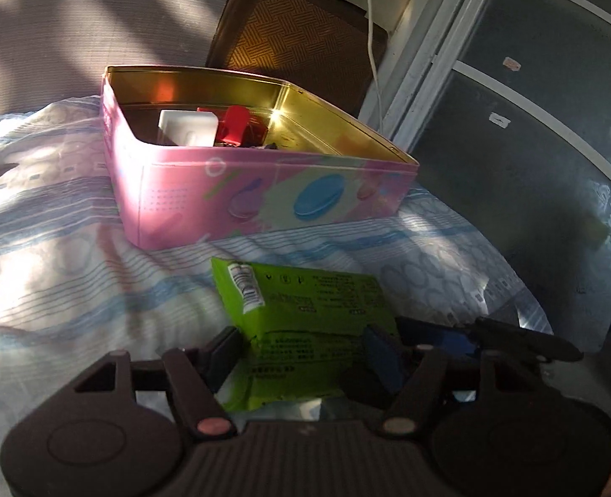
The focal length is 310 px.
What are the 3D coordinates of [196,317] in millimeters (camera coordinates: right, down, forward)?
(-60, 37, 162)

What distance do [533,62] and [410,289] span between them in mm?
507

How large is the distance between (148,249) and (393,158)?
302 mm

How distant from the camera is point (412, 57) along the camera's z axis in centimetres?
57.9

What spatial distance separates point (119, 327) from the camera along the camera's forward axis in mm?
136

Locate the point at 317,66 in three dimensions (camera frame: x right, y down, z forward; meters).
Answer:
(0.021, -0.337, 0.510)

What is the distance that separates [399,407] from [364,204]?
0.260 meters

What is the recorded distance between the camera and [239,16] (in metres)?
0.366

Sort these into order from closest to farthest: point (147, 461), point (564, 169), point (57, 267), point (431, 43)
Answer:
point (147, 461)
point (57, 267)
point (564, 169)
point (431, 43)

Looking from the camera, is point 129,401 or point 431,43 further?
point 431,43

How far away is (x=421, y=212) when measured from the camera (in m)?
0.414

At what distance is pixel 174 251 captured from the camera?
19.6cm

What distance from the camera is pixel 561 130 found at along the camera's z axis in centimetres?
37.3

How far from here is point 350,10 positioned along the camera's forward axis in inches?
17.91

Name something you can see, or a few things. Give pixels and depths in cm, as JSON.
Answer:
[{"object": "patterned bedsheet", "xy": [47, 240], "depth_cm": 15.4}, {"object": "pink tin", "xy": [257, 198], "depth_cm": 21.7}]

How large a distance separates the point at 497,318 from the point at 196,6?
1.821ft

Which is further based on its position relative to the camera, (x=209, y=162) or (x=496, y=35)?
(x=496, y=35)

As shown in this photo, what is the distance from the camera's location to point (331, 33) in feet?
1.515
